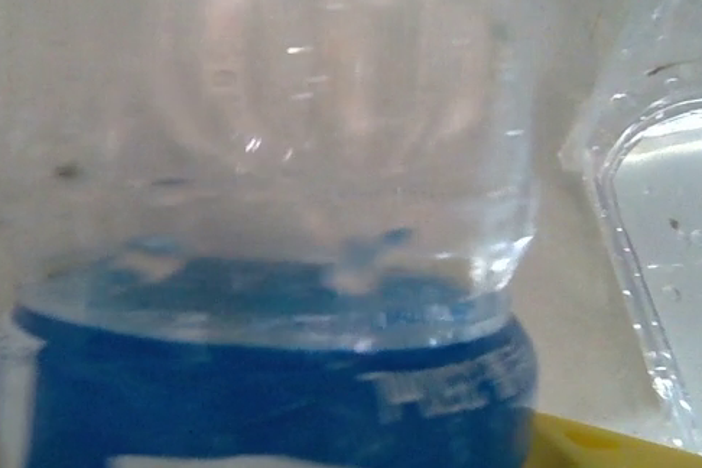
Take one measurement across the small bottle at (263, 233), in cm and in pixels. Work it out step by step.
Real size ≈ 9.9 cm
Edges: (2, 230), (531, 237)
Apparent size = √((531 - 2)² + (237 - 230)²) = 529 px
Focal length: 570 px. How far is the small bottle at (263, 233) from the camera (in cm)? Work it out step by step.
Depth = focal length · real size / apparent size = 570 · 9.9 / 529 = 10.7 cm
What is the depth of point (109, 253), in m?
0.098
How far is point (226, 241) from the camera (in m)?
0.100
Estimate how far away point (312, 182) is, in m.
0.103
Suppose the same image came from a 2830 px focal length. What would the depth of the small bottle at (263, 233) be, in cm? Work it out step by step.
Depth = focal length · real size / apparent size = 2830 · 9.9 / 529 = 53.0 cm
